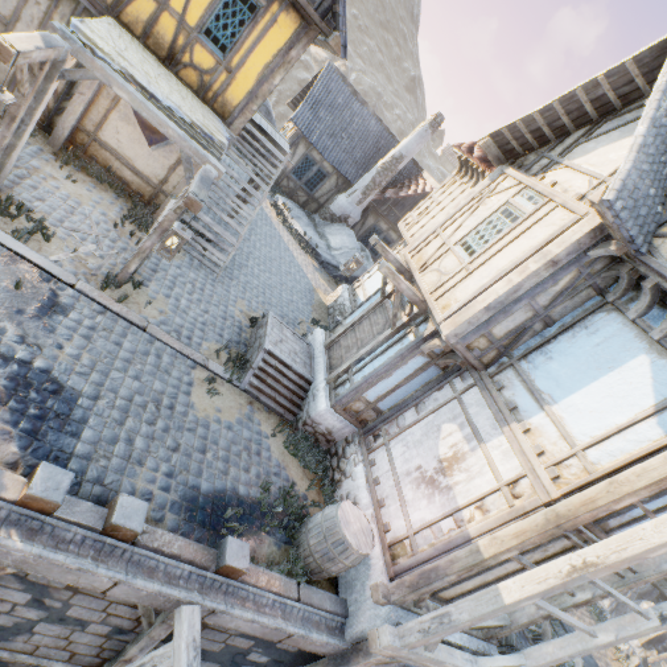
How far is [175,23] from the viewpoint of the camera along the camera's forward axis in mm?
8563

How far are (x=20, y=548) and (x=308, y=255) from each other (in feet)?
52.5

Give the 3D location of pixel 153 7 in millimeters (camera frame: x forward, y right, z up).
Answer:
(8359, -3720, 6734)

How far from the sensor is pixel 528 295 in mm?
7444

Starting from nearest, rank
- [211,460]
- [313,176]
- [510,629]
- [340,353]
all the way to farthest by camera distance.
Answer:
[211,460], [510,629], [340,353], [313,176]

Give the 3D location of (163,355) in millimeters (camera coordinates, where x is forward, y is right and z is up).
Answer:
(7850, -3271, -424)

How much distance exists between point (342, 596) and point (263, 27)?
11.3 meters

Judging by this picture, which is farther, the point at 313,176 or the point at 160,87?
the point at 313,176

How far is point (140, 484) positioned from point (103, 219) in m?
6.16

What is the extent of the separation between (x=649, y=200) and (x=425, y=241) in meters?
4.64

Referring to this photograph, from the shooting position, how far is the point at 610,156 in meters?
7.98

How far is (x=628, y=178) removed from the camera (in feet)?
21.0

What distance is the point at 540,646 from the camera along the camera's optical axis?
7.61 metres

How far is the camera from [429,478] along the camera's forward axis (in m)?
7.85

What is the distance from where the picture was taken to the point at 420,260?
33.5ft

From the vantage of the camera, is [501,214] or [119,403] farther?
[501,214]

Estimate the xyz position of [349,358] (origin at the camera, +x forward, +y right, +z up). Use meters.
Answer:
(10.11, 0.34, -0.59)

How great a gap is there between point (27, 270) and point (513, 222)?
883 centimetres

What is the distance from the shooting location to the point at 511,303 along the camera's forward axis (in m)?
7.55

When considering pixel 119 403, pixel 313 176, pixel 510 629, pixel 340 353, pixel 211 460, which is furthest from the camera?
pixel 313 176

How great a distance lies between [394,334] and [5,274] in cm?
724

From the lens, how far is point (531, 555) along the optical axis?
7.20 metres

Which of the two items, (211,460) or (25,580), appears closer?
(25,580)
